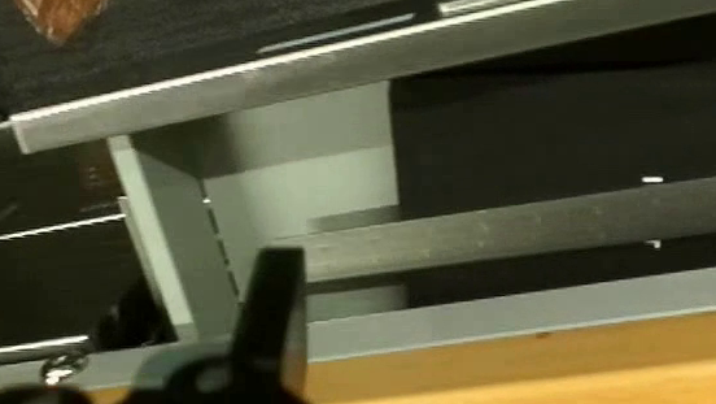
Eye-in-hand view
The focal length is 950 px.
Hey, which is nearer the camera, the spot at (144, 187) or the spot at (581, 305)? the spot at (581, 305)
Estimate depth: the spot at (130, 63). 55.3 inches
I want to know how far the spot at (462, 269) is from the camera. 17.4 inches
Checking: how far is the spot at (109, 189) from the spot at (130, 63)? 28.3 inches
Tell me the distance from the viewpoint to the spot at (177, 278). 17.8 inches
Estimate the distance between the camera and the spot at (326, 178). 18.8 inches
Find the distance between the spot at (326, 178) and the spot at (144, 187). 3.5 inches
